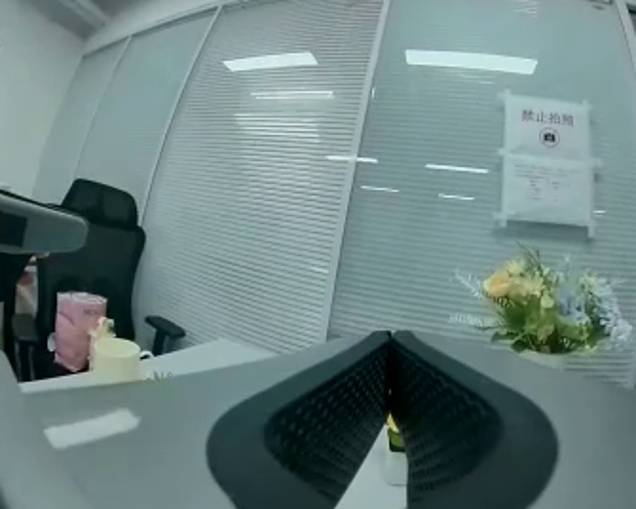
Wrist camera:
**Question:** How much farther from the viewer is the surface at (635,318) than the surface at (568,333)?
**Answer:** 29.7 cm

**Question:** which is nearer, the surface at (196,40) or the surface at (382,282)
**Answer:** the surface at (382,282)

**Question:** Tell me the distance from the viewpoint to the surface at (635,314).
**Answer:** 56.3 cm

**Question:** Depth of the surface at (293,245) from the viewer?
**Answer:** 105.5 cm

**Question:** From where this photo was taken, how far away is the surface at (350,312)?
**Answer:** 96.3 cm

